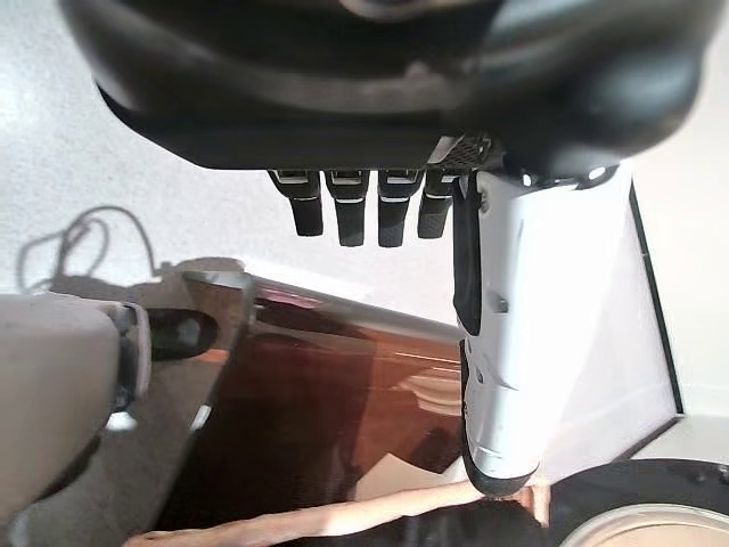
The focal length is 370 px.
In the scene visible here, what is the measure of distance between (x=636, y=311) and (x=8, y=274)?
1729 mm

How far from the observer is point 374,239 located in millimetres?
712

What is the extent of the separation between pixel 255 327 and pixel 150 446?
0.407 meters

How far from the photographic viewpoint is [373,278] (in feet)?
2.293

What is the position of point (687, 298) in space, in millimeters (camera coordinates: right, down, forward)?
(1170, 117, 1366)

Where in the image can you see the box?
[330, 422]

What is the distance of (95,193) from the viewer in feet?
1.504

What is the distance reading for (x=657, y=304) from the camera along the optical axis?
57.87 inches

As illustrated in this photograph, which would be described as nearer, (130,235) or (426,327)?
(426,327)

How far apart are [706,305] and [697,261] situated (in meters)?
0.162

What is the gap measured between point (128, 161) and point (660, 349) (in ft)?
5.956

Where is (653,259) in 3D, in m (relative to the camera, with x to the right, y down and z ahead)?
(1.116, -0.030, 1.465)

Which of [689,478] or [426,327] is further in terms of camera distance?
[689,478]

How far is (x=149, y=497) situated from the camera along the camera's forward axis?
0.462 meters

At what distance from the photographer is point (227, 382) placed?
0.209 metres

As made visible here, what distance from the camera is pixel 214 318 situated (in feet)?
1.707

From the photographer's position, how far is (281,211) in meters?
0.609

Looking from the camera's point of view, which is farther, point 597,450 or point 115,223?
point 597,450
